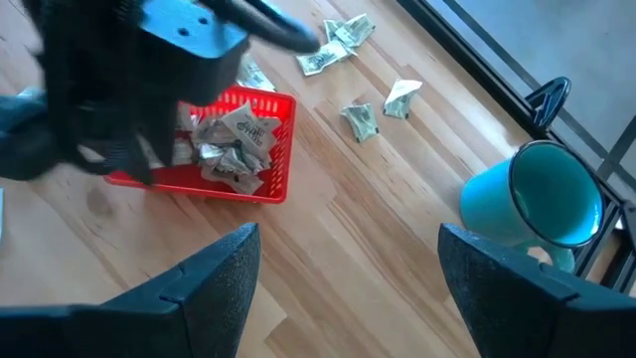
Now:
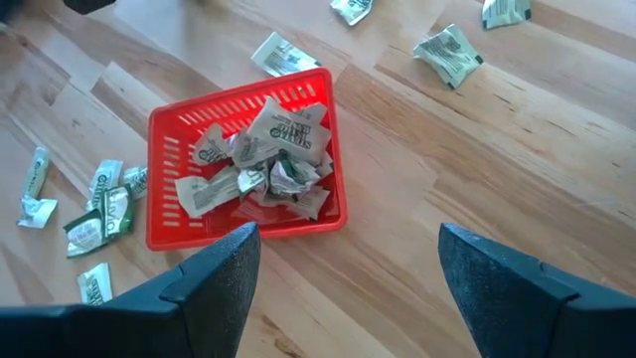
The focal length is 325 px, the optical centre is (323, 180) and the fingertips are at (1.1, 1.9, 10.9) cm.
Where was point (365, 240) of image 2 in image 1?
[278, 222]
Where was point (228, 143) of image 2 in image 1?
[191, 120]
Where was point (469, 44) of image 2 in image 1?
[374, 119]
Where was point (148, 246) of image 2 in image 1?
[106, 179]
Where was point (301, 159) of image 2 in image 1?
[250, 152]
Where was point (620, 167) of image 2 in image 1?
[429, 214]
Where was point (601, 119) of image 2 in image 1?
[427, 187]
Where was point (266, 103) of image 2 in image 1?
[245, 104]
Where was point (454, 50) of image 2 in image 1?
[366, 119]
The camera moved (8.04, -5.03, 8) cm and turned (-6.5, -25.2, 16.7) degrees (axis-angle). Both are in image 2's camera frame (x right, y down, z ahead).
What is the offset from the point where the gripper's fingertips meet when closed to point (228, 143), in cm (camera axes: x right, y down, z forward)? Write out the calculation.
Same point in image 1: (191, 120)
Lens distortion: small
Corrected for the turn = (191, 120) rotated by (6.5, 25.2, -16.7) degrees = (322, 106)
Disparity in x = 322 - 228 = 94 px
Pixels from centre = 322 - 323 = -1 px
Depth = (focal length * move right - pixels from centre * move ahead) / disparity = (325 * 8.04 - (-1) * 8) / 94 = (2613 - (-8)) / 94 = 2621 / 94 = 27.9 cm
Right of the camera = (x - centre x) * depth / focal length = (228 - 323) * 27.9 / 325 = -8.2 cm
Down from the camera = (y - centre y) * depth / focal length = (143 - 180) * 27.9 / 325 = -3.2 cm
Offset = (right, down, depth) - fingertips = (-8.2, -3.2, 27.9) - (1.1, 1.9, 10.9) = (-9.3, -5.1, 17.0) cm
If I closed now, would that point be between the fingertips? no
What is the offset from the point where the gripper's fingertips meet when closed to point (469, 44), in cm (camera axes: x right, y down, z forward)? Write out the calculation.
Same point in image 1: (374, 119)
Lens distortion: small
Corrected for the turn = (374, 119) rotated by (6.5, 25.2, -16.7) degrees = (513, 26)
Disparity in x = 513 - 469 = 44 px
Pixels from centre = 513 - 323 = 190 px
Depth = (focal length * move right - pixels from centre * move ahead) / disparity = (325 * 8.04 - 190 * 8) / 44 = (2613 - 1520) / 44 = 1093 / 44 = 24.8 cm
Right of the camera: about 11.3 cm
Down from the camera: about -10.5 cm
Offset = (right, down, depth) - fingertips = (11.3, -10.5, 24.8) - (1.1, 1.9, 10.9) = (10.2, -12.4, 13.9) cm
If I closed now, would that point be between the fingertips? no
